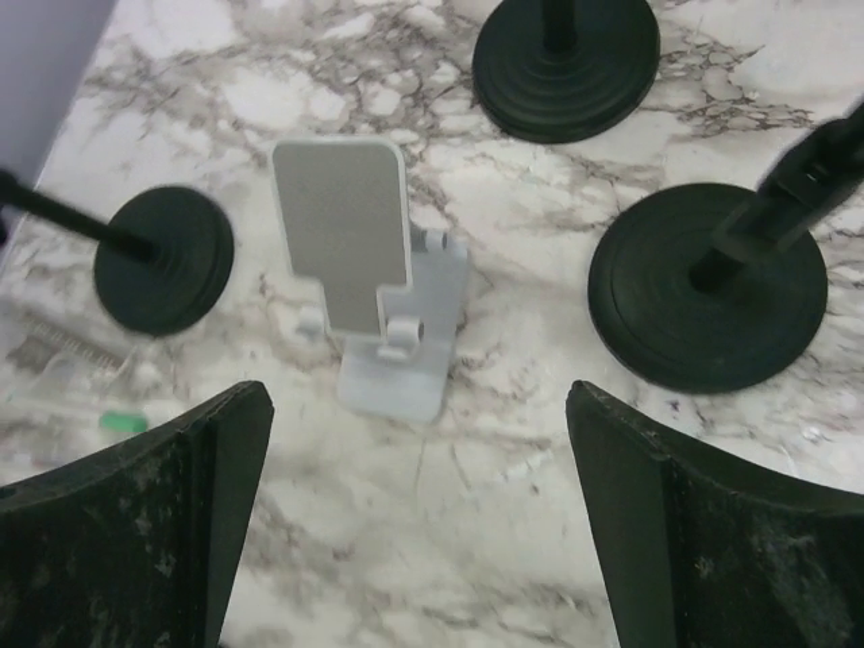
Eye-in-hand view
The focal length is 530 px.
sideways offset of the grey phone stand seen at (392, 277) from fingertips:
1.3 cm to the left
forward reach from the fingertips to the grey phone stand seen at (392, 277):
8.9 cm
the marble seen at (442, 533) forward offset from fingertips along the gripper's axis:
2.0 cm
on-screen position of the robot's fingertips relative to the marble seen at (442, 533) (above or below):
above
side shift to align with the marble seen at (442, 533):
0.9 cm to the right
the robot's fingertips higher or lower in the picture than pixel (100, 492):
higher
